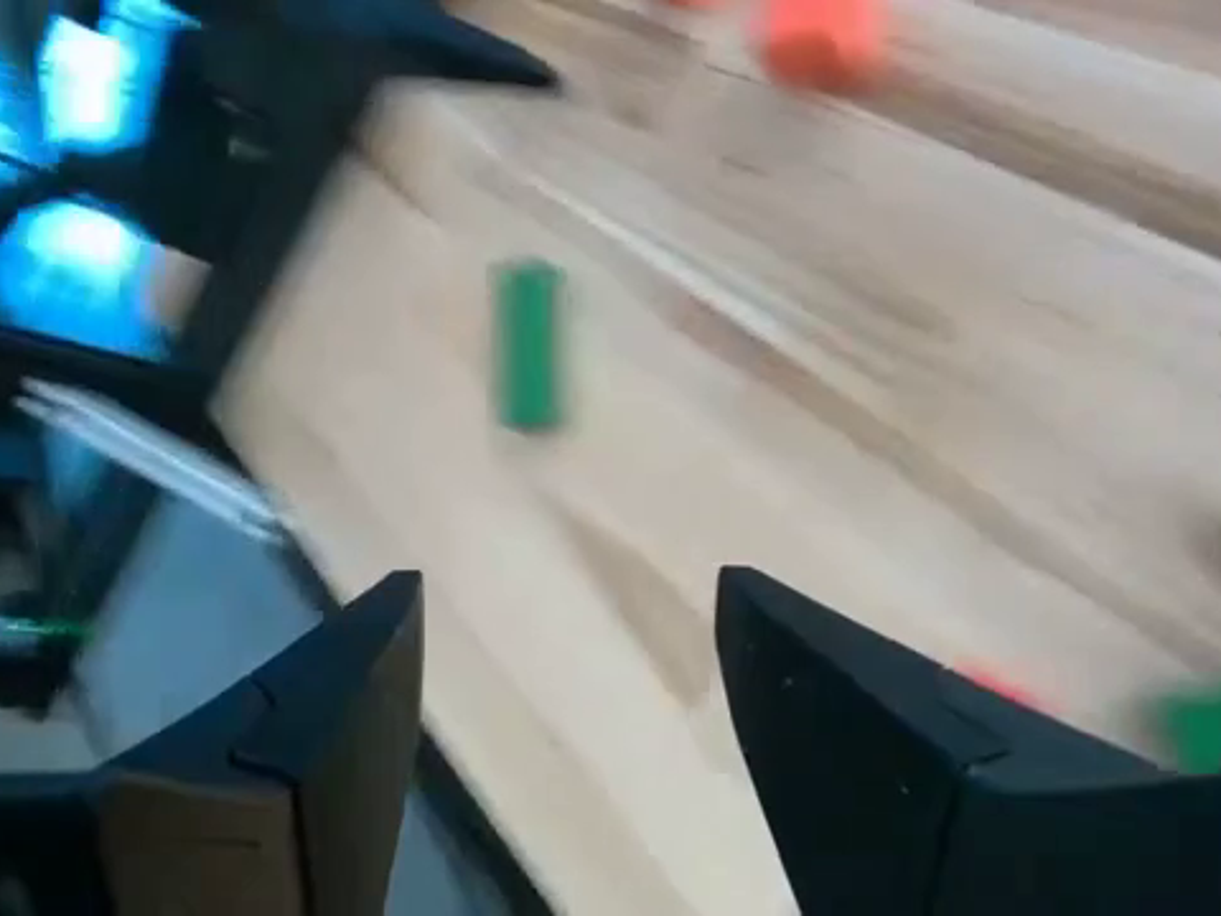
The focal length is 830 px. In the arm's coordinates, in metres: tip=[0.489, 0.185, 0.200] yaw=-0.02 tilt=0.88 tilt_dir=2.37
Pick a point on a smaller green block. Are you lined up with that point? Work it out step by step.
Smaller green block: pixel (1217, 721)
Spot straight below the gripper: (964, 614)
Error right in the picture ≈ 0.058 m
Error up in the picture ≈ -0.028 m
Picture right, in the arm's axes = (cos(yaw), sin(yaw)) = (cos(-0.02), sin(-0.02)) = (1.000, -0.020)
Picture up, in the arm's axes = (-sin(yaw), cos(yaw)) = (0.020, 1.000)
Move = error right × picture right + error up × picture up = 0.058 × (1.000, -0.020) + (-0.028) × (0.020, 1.000) = (0.057, -0.029) m
Target = tip + move = (0.489, 0.185) + (0.057, -0.029) = (0.546, 0.156) m
Distance to move = √(0.057² + (-0.029)²) = 0.064 m
Lined up (within 0.02 m)? 0.064 ≥ 0.02, so no
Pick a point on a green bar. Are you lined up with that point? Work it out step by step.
Green bar: pixel (527, 278)
Spot straight below the gripper: (964, 614)
Error right in the picture ≈ -0.169 m
Error up in the picture ≈ 0.159 m
Picture right, in the arm's axes = (cos(yaw), sin(yaw)) = (cos(-0.02), sin(-0.02)) = (1.000, -0.020)
Picture up, in the arm's axes = (-sin(yaw), cos(yaw)) = (0.020, 1.000)
Move = error right × picture right + error up × picture up = -0.169 × (1.000, -0.020) + 0.159 × (0.020, 1.000) = (-0.166, 0.162) m
Target = tip + move = (0.489, 0.185) + (-0.166, 0.162) = (0.323, 0.347) m
Distance to move = √((-0.166)² + 0.162²) = 0.232 m
Lined up (within 0.02 m)? 0.232 ≥ 0.02, so no
